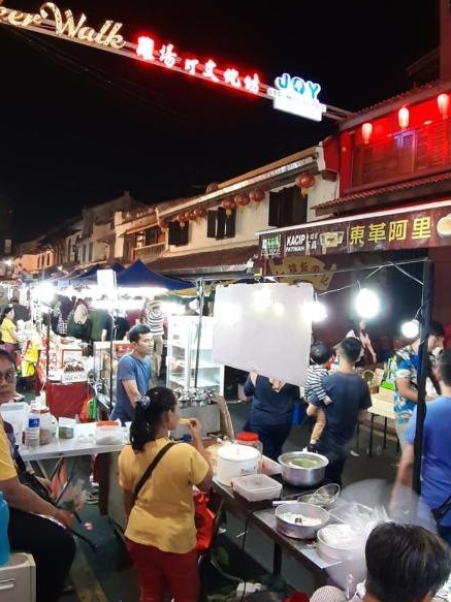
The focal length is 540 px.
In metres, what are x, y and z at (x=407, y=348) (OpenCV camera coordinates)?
(2.87, 0.75, 8.32)

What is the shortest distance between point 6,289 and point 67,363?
1975cm

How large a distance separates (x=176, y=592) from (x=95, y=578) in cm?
166

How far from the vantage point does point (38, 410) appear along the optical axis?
5.69 m

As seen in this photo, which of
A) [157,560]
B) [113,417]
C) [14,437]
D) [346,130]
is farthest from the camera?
[346,130]

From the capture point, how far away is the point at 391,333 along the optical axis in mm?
15364

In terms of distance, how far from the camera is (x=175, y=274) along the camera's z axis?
17.3 m

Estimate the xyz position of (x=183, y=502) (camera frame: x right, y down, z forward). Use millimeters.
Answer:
(-284, 1379, 3737)

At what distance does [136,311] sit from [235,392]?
6.41m

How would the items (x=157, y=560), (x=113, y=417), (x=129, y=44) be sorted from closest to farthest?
(x=157, y=560) < (x=113, y=417) < (x=129, y=44)

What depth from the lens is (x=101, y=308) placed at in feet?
41.9

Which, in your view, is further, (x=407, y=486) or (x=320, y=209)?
(x=320, y=209)

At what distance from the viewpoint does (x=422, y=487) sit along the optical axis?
162 inches

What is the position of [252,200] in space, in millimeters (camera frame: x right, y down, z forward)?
(941, -3415, 18525)

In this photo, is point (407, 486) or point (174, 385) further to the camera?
point (174, 385)

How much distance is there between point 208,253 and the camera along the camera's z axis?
21342 mm

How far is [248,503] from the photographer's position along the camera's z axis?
413 centimetres

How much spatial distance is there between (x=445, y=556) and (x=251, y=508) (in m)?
2.32

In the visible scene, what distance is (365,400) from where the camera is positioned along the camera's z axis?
5.68 meters

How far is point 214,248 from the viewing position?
70.2 feet

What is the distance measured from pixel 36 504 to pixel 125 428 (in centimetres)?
229

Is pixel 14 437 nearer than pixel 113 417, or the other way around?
pixel 14 437

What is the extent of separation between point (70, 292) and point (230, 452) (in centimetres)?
1211
